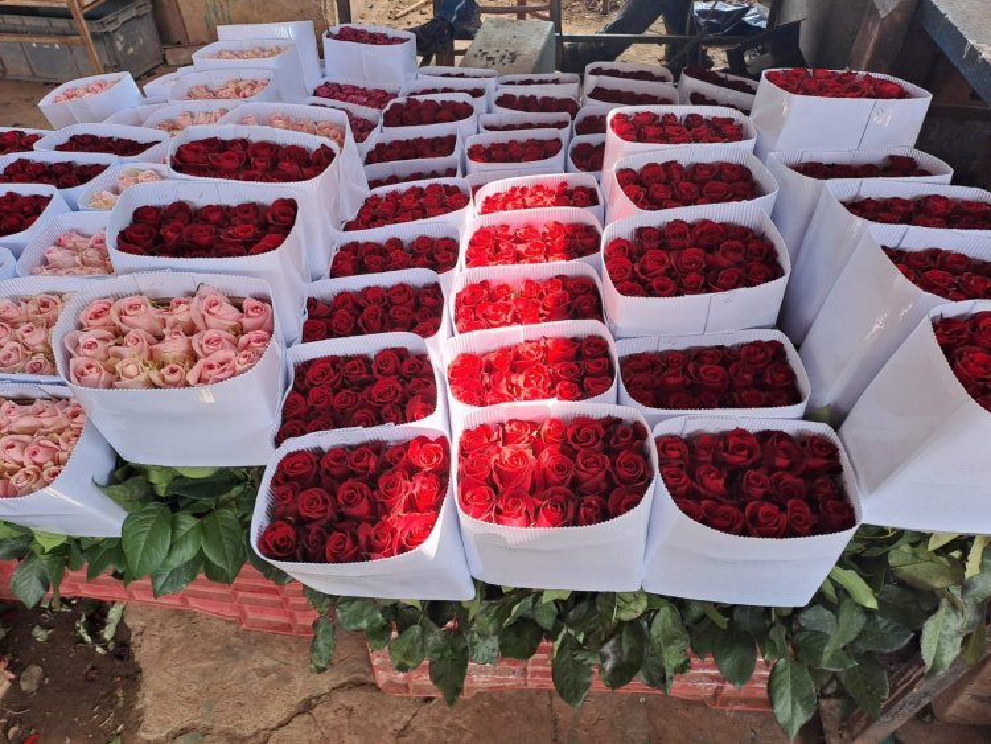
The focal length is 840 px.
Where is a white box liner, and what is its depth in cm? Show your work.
Pixel: (184, 409)
Endpoints: (65, 308), (271, 451)
Span in pixels = sqrt((271 - 65)^2 + (451 - 308)^2) = 251 px
True span ≈ 27.0 cm
Depth = focal length * true span / span in pixels = 840 * 27.0 / 251 = 90.4 cm
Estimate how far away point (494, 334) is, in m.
0.970
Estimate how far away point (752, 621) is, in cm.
89.6
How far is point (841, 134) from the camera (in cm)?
111.6
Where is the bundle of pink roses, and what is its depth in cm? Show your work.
Pixel: (168, 340)
Endpoints: (70, 350), (271, 329)
Span in pixels = sqrt((271 - 70)^2 + (350 - 329)^2) = 202 px
True span ≈ 22.5 cm
Depth = focal length * true span / span in pixels = 840 * 22.5 / 202 = 93.6 cm
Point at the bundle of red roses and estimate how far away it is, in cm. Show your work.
Pixel: (756, 481)
Endpoints: (661, 465), (848, 500)
Span in pixels = sqrt((848 - 661)^2 + (500 - 465)^2) = 190 px
True span ≈ 18.8 cm
Depth = focal length * true span / span in pixels = 840 * 18.8 / 190 = 83.1 cm
